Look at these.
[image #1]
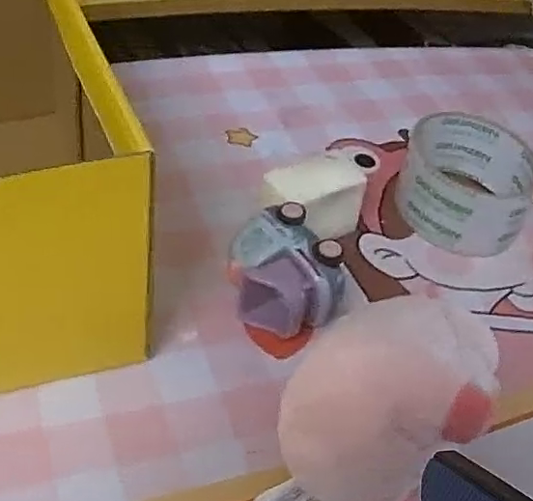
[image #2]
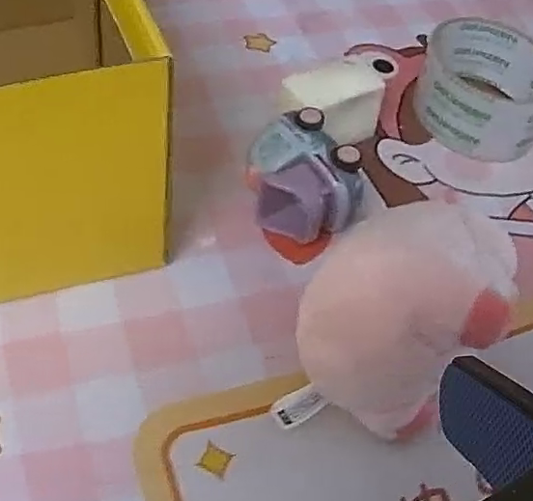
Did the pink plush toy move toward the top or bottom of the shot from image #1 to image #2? Top
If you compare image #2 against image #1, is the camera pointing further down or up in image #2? Down
